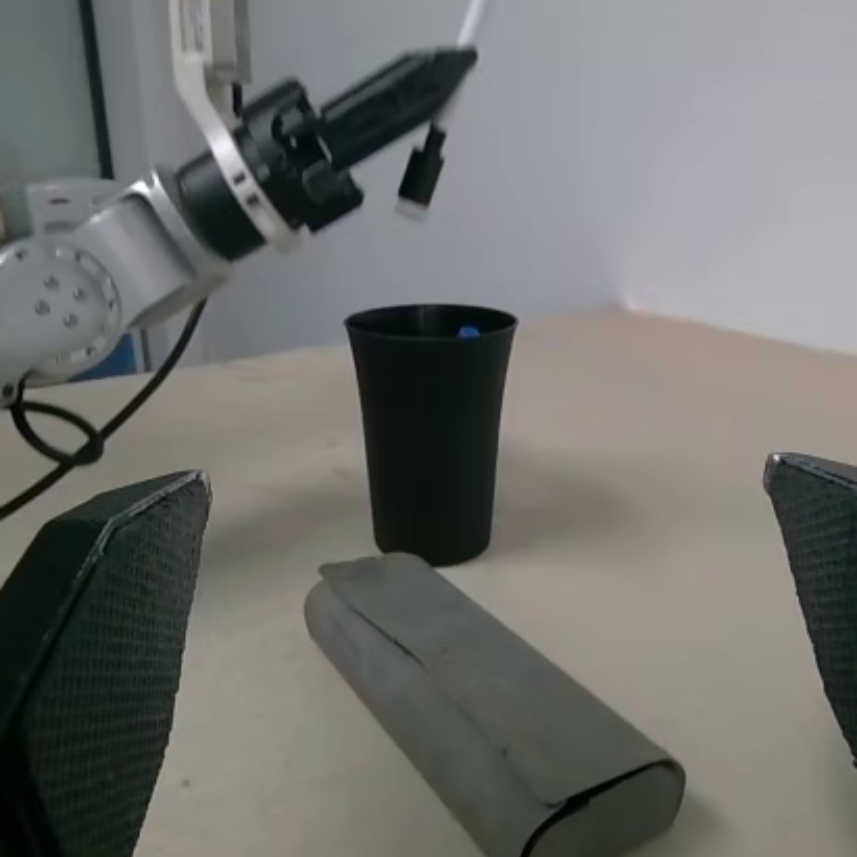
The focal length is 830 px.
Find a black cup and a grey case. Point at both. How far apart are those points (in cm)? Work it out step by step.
Black cup: pixel (445, 441), depth ≈ 37.4 cm
Grey case: pixel (551, 780), depth ≈ 21.2 cm
Difference across the image ≈ 9.0 cm
Depth difference = 37.4 − 21.2 = 16.2 cm
Distance = √(difference across the image² + depth difference²) = √(9.0² + 16.2²) = 18.5 cm
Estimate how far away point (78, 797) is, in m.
0.064
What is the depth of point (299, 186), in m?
0.342
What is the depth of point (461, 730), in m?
0.234
